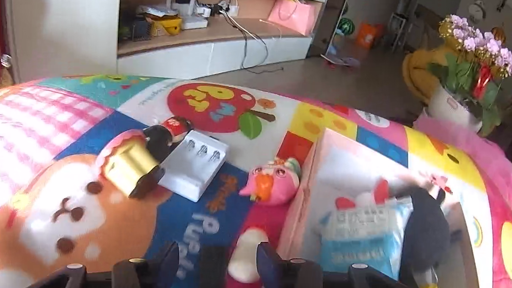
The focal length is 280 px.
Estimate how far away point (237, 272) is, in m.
0.210
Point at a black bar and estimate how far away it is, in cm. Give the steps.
Pixel: (213, 278)
Edges: (198, 285), (225, 287)
Apparent size = sqrt((225 - 198)**2 + (287 - 285)**2) = 27 px
True size ~ 2.1 cm
Distance = focal length * true size / apparent size = 280 * 2.1 / 27 = 21.8 cm
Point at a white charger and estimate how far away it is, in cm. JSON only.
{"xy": [198, 168], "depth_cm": 26.9}
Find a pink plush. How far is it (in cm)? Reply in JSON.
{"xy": [270, 183], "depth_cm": 24.5}
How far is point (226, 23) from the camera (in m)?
1.593
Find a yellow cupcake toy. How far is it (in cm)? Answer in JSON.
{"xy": [130, 168], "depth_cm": 22.2}
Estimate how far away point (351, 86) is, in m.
1.993
